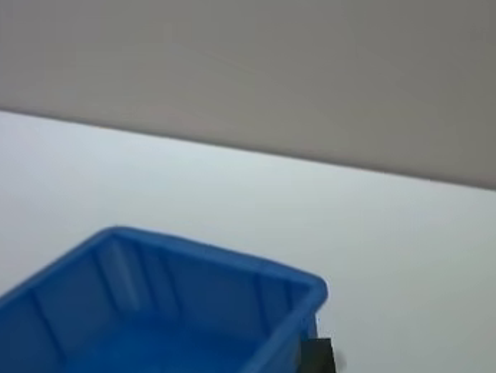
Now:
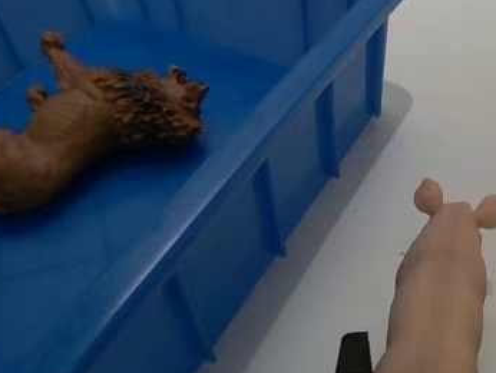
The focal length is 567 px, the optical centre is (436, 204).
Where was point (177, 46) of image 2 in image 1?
[178, 331]
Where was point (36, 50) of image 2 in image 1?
[78, 348]
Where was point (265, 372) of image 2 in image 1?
out of view
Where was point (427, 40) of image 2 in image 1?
[368, 305]
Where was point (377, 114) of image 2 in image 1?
out of view
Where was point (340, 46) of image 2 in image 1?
[265, 363]
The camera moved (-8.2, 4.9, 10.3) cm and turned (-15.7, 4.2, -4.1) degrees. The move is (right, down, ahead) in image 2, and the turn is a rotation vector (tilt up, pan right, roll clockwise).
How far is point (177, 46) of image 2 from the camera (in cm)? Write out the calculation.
Same point in image 1: (178, 331)
Lens distortion: small
Without the rotation = (178, 331) rotated by (15.7, -4.2, 4.1) degrees = (128, 155)
Shift in y = 155 − 46 = 109 px
Pixels from centre = 155 − 204 = -49 px
Depth = (focal length × move down − pixels from centre × move ahead) / shift = (567 × 4.9 − (-49) × 10.3) / 109 = (2778.3 − (-504.7)) / 109 = 3283 / 109 = 30.1 cm
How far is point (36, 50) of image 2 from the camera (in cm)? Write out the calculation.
Same point in image 1: (78, 348)
Lens distortion: too large to triangulate
Estimated depth ≈ 26.7 cm
